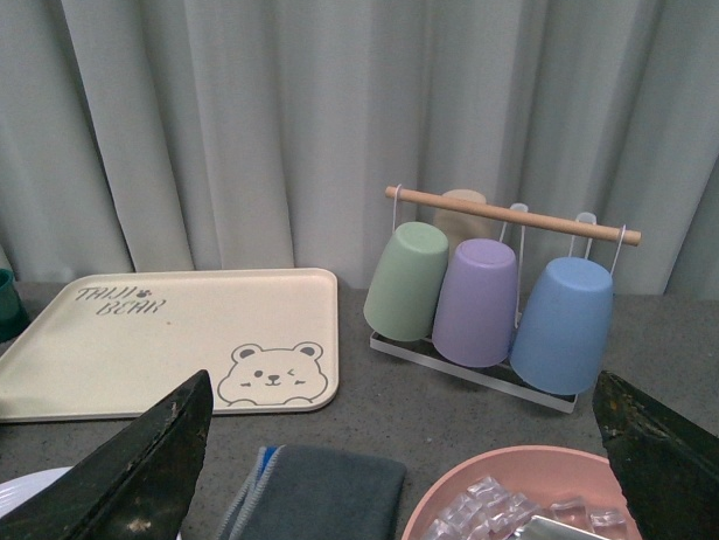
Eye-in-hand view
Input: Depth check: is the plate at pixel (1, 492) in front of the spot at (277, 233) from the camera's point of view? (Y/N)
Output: Y
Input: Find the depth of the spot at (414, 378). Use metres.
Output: 0.501 metres
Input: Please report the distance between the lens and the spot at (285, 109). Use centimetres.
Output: 56.4 centimetres
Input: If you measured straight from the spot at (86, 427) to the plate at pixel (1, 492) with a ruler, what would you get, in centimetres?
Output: 9.9 centimetres
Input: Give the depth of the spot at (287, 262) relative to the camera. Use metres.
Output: 0.673 metres
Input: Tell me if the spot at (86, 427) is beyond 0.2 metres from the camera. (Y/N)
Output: Y
